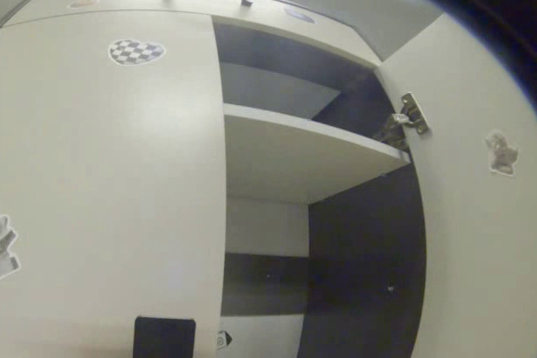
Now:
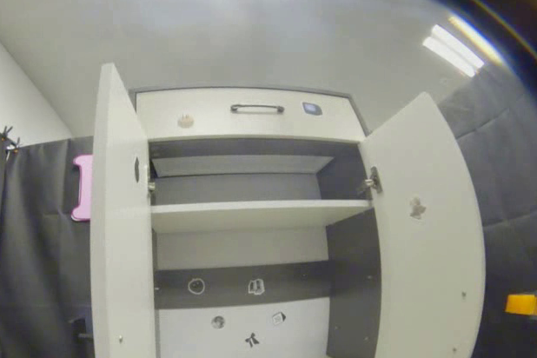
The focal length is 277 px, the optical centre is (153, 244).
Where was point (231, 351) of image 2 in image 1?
hidden
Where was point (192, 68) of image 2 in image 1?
hidden
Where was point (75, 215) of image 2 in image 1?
hidden
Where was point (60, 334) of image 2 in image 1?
out of view
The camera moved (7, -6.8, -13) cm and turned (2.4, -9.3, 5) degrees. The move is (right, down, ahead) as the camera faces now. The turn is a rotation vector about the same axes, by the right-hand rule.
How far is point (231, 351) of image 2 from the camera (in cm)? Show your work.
In image 1: hidden, so can't triangulate
Depth ≈ 67.7 cm
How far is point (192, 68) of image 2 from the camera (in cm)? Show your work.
In image 1: hidden, so can't triangulate
Depth ≈ 169.7 cm
